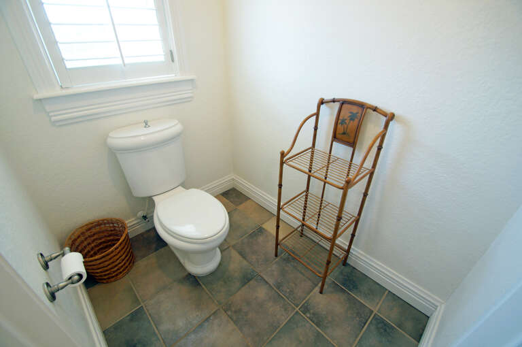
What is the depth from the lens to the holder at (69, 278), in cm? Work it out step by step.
Opposite edges: (41, 252), (52, 302)
Real size across the view ≈ 18.3 cm
Size in pixels = sqrt((52 - 41)^2 + (302 - 252)^2) = 51 px
Focal length ≈ 220 px
Depth = focal length * real size / size in pixels = 220 * 18.3 / 51 = 78.9 cm
